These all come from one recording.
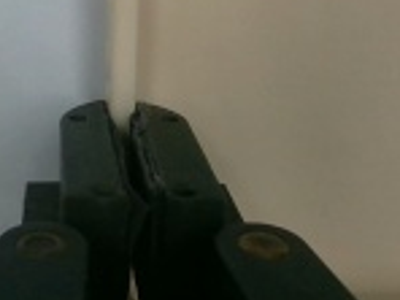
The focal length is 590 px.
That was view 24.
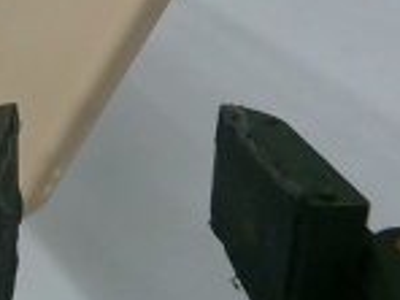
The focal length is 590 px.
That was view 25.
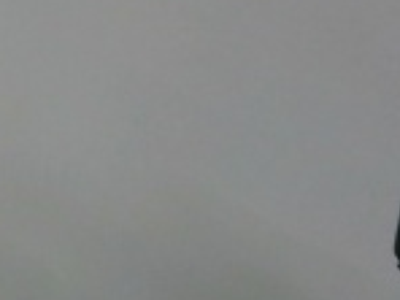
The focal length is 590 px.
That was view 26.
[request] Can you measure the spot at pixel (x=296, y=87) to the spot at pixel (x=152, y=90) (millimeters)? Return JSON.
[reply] {"estimate_mm": 57}
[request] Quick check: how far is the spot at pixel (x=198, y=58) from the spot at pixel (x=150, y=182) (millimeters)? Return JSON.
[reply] {"estimate_mm": 67}
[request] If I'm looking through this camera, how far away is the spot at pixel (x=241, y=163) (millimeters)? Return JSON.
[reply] {"estimate_mm": 221}
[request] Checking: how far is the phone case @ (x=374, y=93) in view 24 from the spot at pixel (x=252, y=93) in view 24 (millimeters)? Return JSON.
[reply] {"estimate_mm": 19}
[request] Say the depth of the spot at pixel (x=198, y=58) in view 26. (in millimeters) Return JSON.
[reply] {"estimate_mm": 252}
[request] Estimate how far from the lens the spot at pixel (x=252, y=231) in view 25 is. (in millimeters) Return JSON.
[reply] {"estimate_mm": 85}
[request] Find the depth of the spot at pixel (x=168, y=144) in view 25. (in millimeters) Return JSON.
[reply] {"estimate_mm": 283}
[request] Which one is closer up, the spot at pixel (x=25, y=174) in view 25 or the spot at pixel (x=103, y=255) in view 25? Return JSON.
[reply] {"estimate": "spot at pixel (x=25, y=174) in view 25"}
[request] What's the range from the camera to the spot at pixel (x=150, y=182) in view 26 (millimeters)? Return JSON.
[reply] {"estimate_mm": 211}
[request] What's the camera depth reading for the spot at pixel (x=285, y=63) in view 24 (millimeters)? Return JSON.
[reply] {"estimate_mm": 96}
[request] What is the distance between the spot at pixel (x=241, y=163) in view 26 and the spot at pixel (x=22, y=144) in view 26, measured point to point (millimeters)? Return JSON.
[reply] {"estimate_mm": 81}
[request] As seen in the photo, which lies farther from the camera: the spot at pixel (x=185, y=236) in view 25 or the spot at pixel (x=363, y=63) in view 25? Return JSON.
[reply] {"estimate": "spot at pixel (x=363, y=63) in view 25"}
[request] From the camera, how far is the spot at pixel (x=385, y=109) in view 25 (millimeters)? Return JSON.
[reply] {"estimate_mm": 307}
